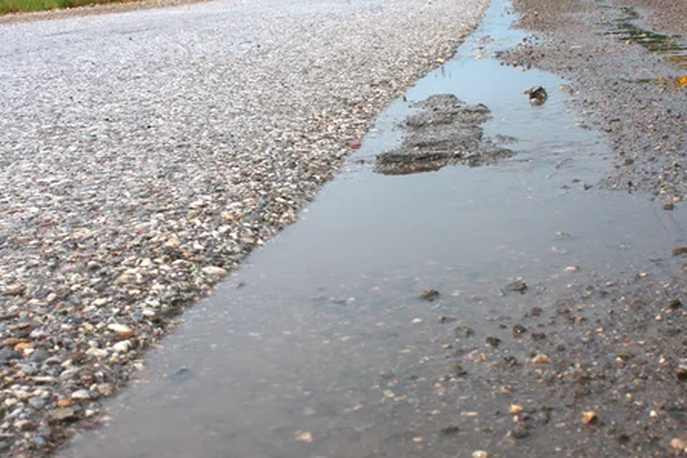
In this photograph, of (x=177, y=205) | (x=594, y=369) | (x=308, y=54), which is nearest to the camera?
(x=594, y=369)

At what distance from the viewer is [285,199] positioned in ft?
13.9

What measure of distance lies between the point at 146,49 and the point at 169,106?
16.6ft

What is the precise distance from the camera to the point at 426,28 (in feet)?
43.3

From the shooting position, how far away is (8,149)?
5.86 metres

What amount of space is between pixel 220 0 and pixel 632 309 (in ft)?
76.3

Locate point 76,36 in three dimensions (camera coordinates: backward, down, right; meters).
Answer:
(-14.46, -3.16, -4.37)

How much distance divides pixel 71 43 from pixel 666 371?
40.5ft

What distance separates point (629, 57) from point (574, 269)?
5.93 metres

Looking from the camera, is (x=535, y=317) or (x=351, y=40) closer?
(x=535, y=317)

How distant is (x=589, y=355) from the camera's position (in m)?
2.42

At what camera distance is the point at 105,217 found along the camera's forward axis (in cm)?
409

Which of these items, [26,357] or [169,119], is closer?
[26,357]

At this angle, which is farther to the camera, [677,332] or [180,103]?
[180,103]

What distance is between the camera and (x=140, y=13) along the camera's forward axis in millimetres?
20138

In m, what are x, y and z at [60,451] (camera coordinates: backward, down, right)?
(-2.17, 0.55, -0.70)

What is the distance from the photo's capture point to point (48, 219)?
4.13 meters

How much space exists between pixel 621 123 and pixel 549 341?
124 inches

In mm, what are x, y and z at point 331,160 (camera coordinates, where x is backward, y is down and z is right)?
(-4992, -394, -70)

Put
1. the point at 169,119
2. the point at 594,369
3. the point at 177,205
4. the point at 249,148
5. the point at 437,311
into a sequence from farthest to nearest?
the point at 169,119, the point at 249,148, the point at 177,205, the point at 437,311, the point at 594,369

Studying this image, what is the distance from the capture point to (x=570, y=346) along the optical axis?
8.17 feet

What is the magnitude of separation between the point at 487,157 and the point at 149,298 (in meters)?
2.40

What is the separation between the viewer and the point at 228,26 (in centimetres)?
1512
